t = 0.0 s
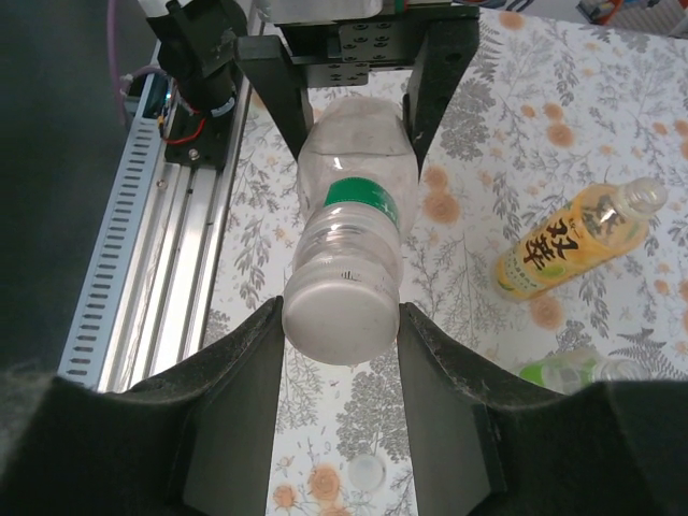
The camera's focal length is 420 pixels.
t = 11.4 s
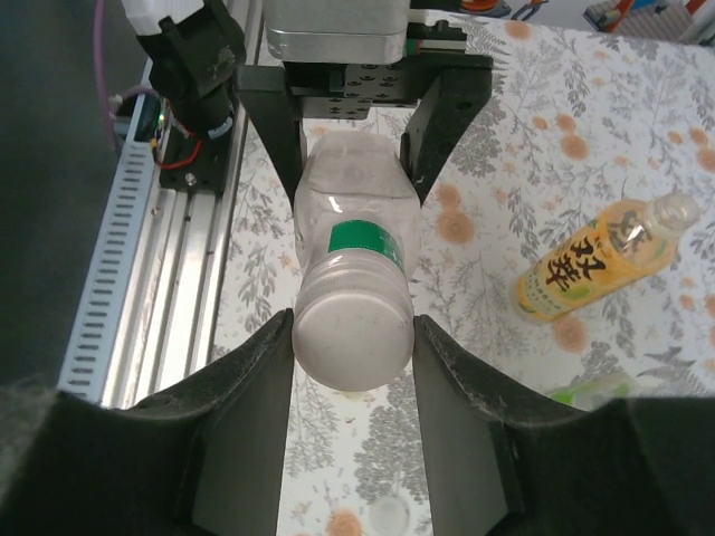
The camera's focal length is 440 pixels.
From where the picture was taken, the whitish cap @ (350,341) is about 13.9 cm away.
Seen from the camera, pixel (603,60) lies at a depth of 66.2 cm.
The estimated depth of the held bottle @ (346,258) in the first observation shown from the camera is 13.8 cm.
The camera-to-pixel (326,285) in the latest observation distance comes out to 14.0 cm.
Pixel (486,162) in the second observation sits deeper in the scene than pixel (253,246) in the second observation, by 8.3 cm.
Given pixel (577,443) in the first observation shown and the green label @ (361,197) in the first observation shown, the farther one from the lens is the green label @ (361,197) in the first observation shown.
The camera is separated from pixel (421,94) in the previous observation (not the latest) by 21.0 cm.
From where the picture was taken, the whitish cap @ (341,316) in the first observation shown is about 13.5 cm away.
